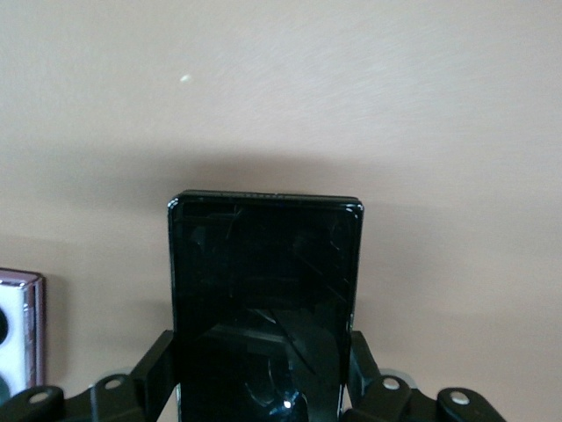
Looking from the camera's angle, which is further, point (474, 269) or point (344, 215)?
point (474, 269)

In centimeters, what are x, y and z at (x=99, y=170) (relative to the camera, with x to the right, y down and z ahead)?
(-9.1, -2.2, 16.8)

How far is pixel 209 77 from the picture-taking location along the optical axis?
0.157 meters

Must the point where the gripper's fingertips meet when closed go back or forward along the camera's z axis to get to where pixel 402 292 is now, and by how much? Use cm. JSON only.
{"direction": "forward", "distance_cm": 1.9}

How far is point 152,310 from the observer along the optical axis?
0.611 ft

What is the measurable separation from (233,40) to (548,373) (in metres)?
0.249

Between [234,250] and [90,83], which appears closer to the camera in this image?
[234,250]

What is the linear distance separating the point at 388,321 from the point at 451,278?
4.1 cm

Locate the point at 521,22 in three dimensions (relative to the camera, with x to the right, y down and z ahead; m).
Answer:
(0.106, -0.086, 0.151)

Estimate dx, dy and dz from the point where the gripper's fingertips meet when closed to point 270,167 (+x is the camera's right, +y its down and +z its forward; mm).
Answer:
(4, -85, 3)

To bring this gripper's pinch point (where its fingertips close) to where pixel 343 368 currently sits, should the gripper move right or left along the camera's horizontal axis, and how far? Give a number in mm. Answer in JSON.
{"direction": "right", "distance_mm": 34}

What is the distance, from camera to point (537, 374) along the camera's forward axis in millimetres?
196

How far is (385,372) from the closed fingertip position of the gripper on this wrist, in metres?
0.079

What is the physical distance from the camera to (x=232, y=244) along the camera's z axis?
123 millimetres

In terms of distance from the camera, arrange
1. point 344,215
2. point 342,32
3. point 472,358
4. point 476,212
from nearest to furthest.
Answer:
point 344,215 → point 342,32 → point 476,212 → point 472,358

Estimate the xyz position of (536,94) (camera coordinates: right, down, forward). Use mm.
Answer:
(119, -57, 159)

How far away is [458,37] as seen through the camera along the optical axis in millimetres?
153

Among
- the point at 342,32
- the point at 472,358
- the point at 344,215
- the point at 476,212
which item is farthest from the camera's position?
the point at 472,358

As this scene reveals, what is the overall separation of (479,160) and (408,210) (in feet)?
0.136

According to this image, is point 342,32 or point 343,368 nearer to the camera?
point 343,368

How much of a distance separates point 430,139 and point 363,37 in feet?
0.187

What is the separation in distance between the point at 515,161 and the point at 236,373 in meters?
0.163

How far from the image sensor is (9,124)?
0.162 metres

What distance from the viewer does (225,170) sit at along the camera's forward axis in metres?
0.168

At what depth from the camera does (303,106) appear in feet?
0.526

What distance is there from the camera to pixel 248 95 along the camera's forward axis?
15.9cm

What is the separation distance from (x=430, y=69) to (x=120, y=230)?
171 mm
